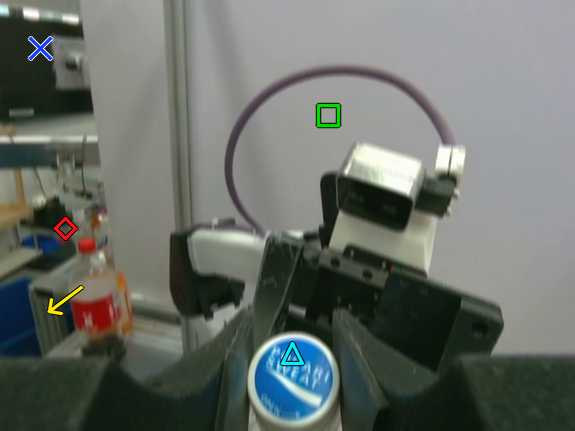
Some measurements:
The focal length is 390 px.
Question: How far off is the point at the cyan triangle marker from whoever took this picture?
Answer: 11.6 cm

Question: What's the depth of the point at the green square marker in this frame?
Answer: 68.3 cm

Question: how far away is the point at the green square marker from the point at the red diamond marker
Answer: 123.7 cm

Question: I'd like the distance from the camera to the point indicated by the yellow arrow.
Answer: 124.3 cm

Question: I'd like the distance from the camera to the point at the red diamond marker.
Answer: 149.0 cm

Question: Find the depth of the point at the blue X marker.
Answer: 98.7 cm

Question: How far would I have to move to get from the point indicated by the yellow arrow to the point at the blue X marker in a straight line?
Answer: 77.3 cm

